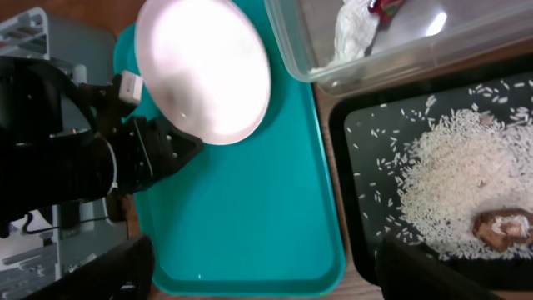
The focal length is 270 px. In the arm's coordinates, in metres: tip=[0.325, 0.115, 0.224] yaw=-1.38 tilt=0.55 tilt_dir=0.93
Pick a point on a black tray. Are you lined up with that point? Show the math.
Black tray: pixel (498, 274)
Spot straight below the gripper: (342, 175)
Gap right in the image ~ 0.142 m
Gap up in the image ~ -0.084 m
Image right, in the arm's axes = (cos(yaw), sin(yaw)) = (cos(-1.38), sin(-1.38)) = (0.190, -0.982)
Image up, in the arm's axes = (-sin(yaw), cos(yaw)) = (0.982, 0.190)
Move = gap right * image right + gap up * image up = 0.142 * (0.190, -0.982) + (-0.084) * (0.982, 0.190) = (-0.056, -0.155) m
Goal = tip + move = (0.325, 0.115) + (-0.056, -0.155) = (0.269, -0.040) m
Length of the move = sqrt((-0.056)**2 + (-0.155)**2) = 0.165 m
Lined up (within 0.02 m)? 0.165 >= 0.02, so no
